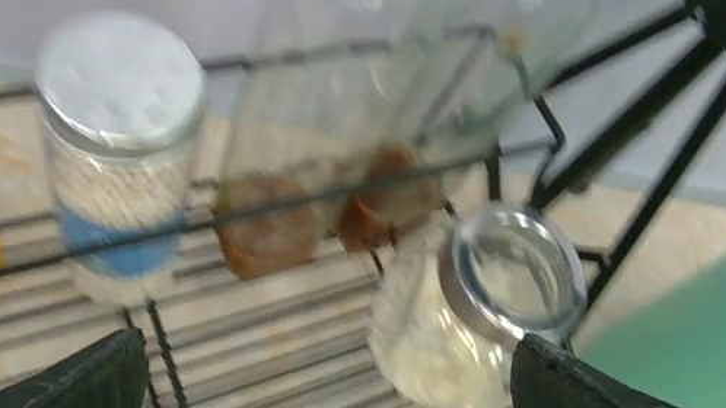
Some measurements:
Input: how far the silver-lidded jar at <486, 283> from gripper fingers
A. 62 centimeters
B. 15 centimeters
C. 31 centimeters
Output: B.
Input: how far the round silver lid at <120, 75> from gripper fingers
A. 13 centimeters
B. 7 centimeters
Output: A.
